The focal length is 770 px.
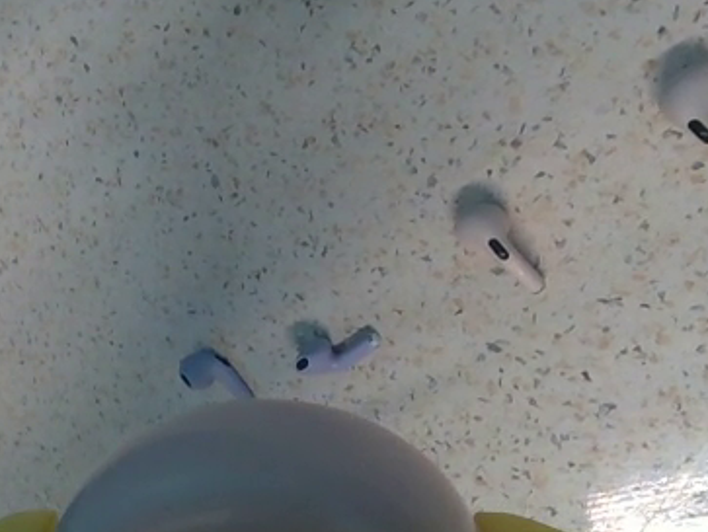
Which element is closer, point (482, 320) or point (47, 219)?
point (482, 320)

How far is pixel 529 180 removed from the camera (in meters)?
0.24

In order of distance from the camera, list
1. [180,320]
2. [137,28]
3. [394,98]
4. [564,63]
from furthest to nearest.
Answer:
[180,320]
[137,28]
[394,98]
[564,63]

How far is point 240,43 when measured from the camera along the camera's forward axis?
0.870 ft

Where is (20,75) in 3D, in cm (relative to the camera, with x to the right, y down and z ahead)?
(-14.4, -8.3, 31.6)

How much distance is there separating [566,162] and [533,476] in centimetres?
10.7

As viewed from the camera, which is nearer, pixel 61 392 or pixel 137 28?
pixel 137 28

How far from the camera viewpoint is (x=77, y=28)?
0.969ft

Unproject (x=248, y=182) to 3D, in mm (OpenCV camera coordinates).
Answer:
(-39, -31, 281)

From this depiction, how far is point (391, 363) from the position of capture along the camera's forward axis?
0.28m

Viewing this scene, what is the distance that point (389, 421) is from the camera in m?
0.28

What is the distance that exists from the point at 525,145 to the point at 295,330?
0.11m

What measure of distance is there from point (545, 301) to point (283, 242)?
0.09 meters

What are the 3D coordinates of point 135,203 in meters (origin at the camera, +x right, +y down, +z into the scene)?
(-0.091, -0.026, 0.309)

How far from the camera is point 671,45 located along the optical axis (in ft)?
0.69

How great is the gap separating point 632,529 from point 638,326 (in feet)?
0.23

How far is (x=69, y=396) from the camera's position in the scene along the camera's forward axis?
366 mm

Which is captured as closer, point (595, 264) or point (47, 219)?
point (595, 264)

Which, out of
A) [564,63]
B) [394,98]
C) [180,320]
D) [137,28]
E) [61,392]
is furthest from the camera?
[61,392]

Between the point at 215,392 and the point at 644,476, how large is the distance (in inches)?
6.49

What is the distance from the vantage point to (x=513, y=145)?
235 millimetres

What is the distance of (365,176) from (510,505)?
4.93 inches

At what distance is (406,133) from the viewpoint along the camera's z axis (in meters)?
0.25
